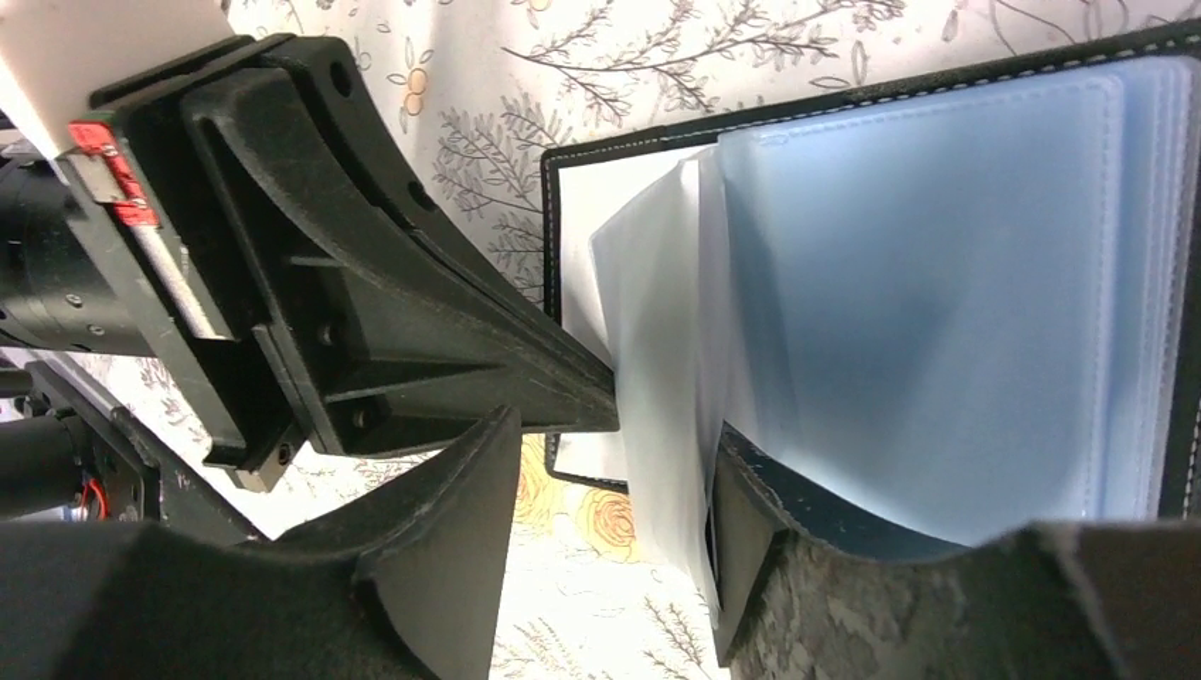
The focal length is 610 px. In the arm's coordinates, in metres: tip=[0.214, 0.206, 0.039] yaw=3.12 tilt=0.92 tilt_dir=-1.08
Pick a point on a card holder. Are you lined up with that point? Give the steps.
Card holder: pixel (1128, 364)
Going straight down, the gripper lands at: (664, 400)
Gap right in the image ≈ 0.101 m
Gap up in the image ≈ 0.017 m
Image right, in the arm's axes = (cos(yaw), sin(yaw)) = (cos(3.12), sin(3.12)) = (-1.000, 0.022)
Image up, in the arm's axes = (-sin(yaw), cos(yaw)) = (-0.022, -1.000)
Move = gap right × image right + gap up × image up = 0.101 × (-1.000, 0.022) + 0.017 × (-0.022, -1.000) = (-0.101, -0.015) m
Goal = tip + move = (0.214, 0.206) + (-0.101, -0.015) = (0.113, 0.191) m
Length of the move = √((-0.101)² + (-0.015)²) = 0.102 m
Lined up (within 0.02 m)? 0.102 ≥ 0.02, so no
